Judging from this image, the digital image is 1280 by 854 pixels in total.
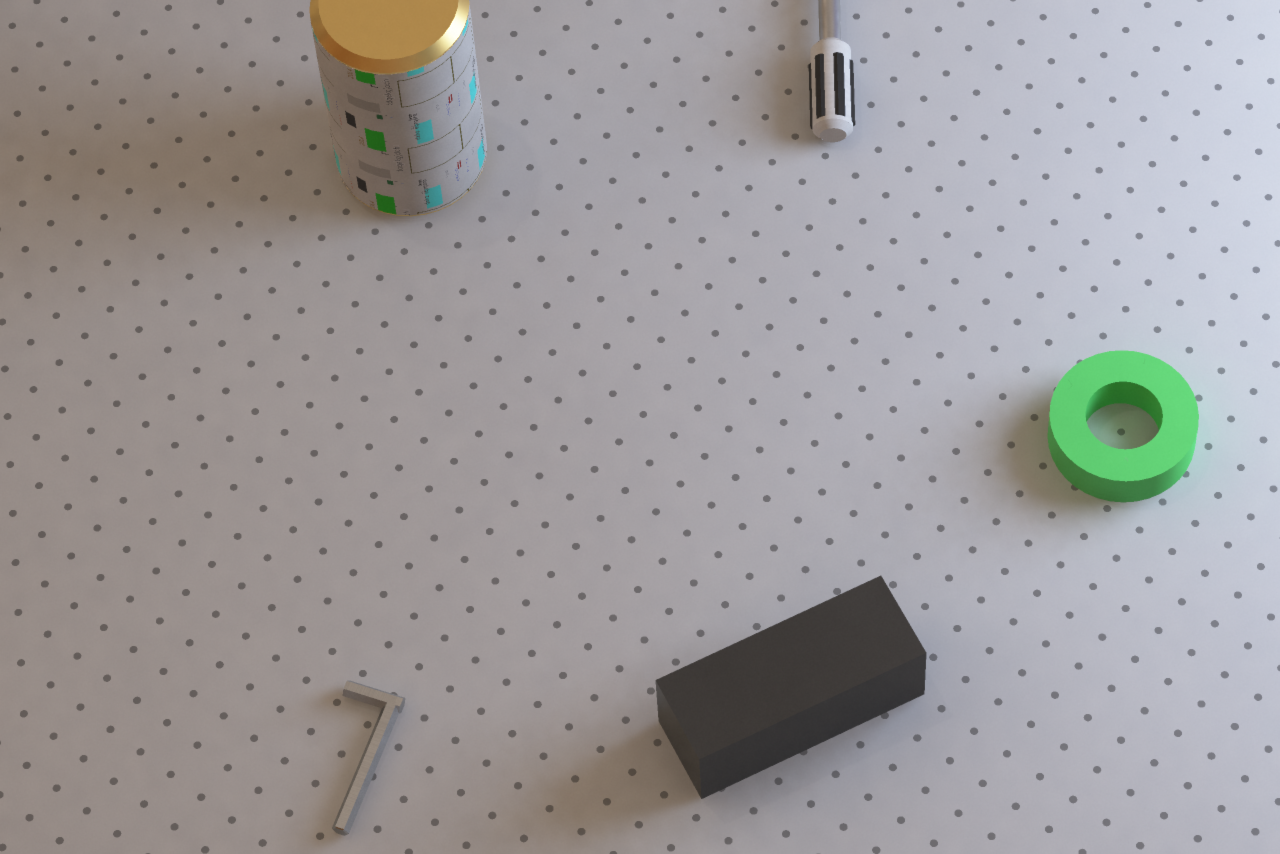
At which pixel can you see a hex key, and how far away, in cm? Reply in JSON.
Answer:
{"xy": [371, 749], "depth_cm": 183.0}

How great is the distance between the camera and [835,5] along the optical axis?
1.984m

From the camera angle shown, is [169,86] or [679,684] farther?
[169,86]

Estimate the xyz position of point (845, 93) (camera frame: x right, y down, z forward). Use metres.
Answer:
(0.089, -0.144, 1.959)

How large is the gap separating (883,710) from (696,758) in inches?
3.49

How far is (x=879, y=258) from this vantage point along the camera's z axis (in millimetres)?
1938

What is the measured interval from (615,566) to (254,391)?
176mm

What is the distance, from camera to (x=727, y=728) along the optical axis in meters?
1.793

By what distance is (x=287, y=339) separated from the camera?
192.9 cm

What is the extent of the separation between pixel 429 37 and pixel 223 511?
0.217 meters

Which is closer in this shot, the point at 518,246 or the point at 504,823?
the point at 504,823

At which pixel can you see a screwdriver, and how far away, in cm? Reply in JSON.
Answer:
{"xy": [831, 78], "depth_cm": 196.0}

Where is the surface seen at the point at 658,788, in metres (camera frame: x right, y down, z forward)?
(0.007, 0.146, 1.825)

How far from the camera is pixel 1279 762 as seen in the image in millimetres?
1821

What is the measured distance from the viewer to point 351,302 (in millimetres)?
1937

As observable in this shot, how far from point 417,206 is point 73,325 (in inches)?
6.13

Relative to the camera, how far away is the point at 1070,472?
73.88 inches

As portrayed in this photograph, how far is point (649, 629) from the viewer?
73.17 inches
